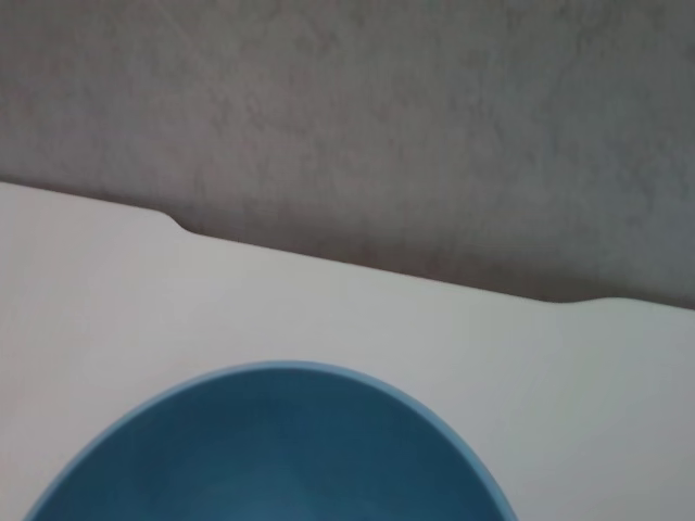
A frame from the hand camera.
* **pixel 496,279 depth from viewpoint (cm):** 53.8
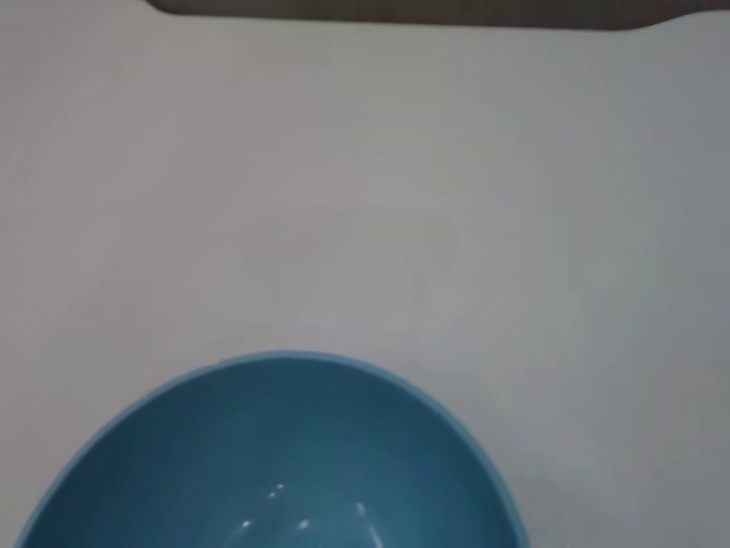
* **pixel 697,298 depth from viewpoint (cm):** 30.3
